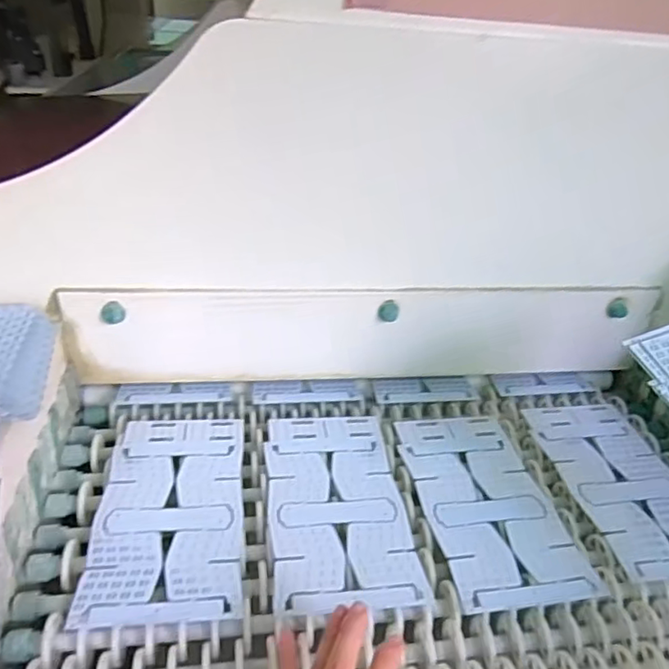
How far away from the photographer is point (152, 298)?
0.68m

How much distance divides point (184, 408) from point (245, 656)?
1.023 ft

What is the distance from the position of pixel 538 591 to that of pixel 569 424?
0.840 feet

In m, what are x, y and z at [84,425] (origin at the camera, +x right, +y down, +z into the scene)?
(-0.281, 0.103, 0.677)

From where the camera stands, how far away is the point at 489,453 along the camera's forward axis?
2.168 feet

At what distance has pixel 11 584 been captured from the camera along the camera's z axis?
0.49m

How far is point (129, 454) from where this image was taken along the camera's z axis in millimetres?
612

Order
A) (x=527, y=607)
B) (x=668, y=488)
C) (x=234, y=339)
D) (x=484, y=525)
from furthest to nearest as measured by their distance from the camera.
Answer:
1. (x=234, y=339)
2. (x=668, y=488)
3. (x=484, y=525)
4. (x=527, y=607)

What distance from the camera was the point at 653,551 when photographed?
0.56 metres

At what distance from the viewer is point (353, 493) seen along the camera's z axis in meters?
0.59

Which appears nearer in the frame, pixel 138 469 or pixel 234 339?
pixel 138 469

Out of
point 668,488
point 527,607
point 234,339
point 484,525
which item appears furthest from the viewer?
point 234,339

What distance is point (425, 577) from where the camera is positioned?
1.687 ft

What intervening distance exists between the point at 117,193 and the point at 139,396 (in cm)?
23.2

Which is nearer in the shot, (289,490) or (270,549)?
(270,549)

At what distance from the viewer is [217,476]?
595mm

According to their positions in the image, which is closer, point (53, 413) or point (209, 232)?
point (53, 413)

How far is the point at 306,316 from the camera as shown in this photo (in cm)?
76.3

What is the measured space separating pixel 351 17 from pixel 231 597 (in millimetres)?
513

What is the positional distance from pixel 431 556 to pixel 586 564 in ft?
0.45

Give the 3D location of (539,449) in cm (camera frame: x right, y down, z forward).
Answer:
(22.9, 12.9, 67.4)

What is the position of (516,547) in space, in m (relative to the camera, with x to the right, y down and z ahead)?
(0.166, 0.194, 0.548)

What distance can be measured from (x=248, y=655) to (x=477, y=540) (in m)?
0.22
